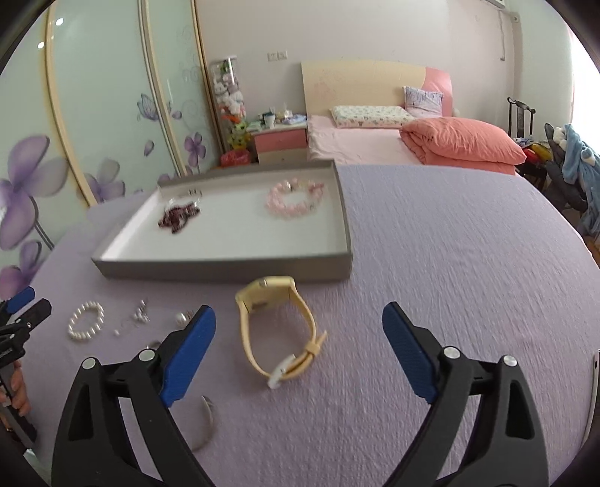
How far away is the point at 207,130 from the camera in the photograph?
1830mm

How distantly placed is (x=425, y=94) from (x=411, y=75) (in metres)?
0.24

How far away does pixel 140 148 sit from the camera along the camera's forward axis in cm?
100.7

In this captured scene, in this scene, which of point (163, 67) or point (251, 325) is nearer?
point (251, 325)

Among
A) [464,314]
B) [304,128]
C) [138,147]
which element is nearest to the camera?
[464,314]

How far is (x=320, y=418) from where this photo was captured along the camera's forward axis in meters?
0.12

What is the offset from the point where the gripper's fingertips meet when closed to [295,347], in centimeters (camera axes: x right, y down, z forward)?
(-0.4, 4.3, 3.5)

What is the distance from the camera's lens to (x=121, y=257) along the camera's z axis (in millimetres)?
266

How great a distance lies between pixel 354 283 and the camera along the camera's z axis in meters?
0.20

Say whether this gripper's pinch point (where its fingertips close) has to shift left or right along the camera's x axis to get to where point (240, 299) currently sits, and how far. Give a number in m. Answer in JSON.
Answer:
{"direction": "left", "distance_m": 0.045}

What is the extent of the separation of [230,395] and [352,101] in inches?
88.38

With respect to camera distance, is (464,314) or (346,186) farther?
(346,186)

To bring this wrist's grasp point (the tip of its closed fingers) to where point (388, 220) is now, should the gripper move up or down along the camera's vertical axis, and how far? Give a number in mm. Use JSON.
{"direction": "up", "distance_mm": 64}

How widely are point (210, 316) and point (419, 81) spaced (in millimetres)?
2471

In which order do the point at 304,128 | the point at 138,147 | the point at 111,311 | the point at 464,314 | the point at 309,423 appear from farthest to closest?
the point at 304,128 > the point at 138,147 > the point at 111,311 > the point at 464,314 > the point at 309,423

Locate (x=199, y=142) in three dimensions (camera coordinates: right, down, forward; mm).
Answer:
(-840, -853, 1690)

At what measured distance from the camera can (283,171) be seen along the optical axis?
0.35 m

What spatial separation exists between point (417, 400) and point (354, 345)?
6.7cm

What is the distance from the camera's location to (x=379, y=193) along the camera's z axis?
0.32 metres

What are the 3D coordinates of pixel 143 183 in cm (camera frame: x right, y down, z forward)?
(-88.6, -33.8, 106.4)

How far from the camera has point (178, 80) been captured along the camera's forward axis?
1.25 metres

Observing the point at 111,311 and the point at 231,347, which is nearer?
the point at 231,347

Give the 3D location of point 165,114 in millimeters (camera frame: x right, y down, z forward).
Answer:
(-874, -841, 1154)

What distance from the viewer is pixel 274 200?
0.31 m

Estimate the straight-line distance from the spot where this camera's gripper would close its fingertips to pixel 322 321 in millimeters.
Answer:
59

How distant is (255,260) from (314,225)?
3.96 inches

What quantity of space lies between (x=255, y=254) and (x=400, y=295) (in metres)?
0.15
